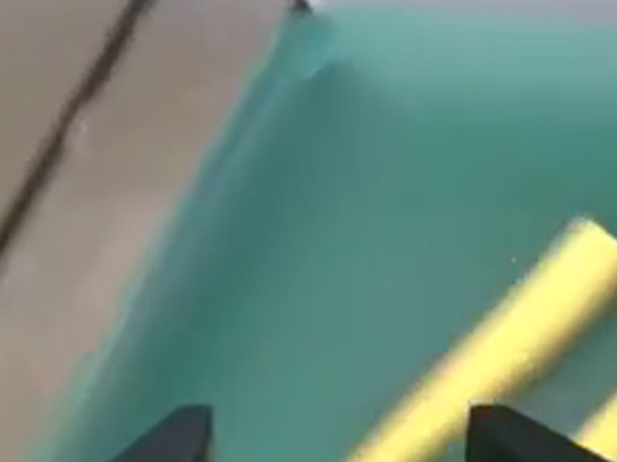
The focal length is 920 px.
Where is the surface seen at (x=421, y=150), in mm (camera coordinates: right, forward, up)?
(40, 332, 28)

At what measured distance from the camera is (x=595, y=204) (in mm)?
293

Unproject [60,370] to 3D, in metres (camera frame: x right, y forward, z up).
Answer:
(-0.426, 1.535, -0.240)

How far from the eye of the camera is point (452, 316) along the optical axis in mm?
294

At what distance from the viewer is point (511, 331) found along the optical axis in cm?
27.5

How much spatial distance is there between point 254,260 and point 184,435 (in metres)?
0.225

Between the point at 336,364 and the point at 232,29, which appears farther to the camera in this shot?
the point at 232,29

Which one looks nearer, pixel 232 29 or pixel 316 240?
pixel 316 240

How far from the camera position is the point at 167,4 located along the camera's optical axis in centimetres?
195.9

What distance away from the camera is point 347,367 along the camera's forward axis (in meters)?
0.300

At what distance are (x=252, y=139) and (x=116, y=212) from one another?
4.611 ft

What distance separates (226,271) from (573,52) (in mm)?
131

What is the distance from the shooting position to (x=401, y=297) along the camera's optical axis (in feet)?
1.001

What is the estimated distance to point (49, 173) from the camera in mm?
1834

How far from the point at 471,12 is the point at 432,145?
0.056 meters

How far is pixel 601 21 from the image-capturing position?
0.889 ft

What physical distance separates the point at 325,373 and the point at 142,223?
53.97 inches

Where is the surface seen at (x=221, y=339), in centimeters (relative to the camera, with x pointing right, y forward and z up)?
(-3.0, 31.2, -3.7)

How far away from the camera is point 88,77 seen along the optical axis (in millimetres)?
1942

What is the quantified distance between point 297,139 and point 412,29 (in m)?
0.054
